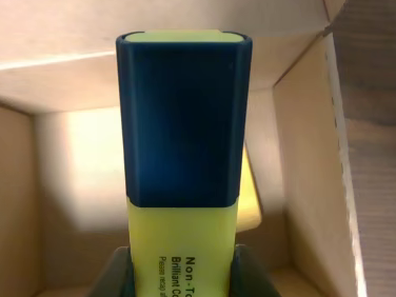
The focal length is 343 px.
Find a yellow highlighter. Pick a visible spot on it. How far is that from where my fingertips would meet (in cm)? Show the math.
Where the fingertips would meet: pixel (177, 274), depth ≈ 9.5 cm
Yellow highlighter: pixel (181, 240), depth ≈ 7.5 cm
Forward = object depth - fingertip depth = 7.5 - 9.5 = -2.0 cm
Right of the fingertips ≈ 0.1 cm
Down from the fingertips ≈ -1.5 cm
Distance = √(forward² + right² + down²) = √((-2.0)² + 0.1² + (-1.5)²) = 2.5 cm
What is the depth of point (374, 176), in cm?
24.4
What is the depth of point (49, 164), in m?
0.25
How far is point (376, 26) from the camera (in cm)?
25.1
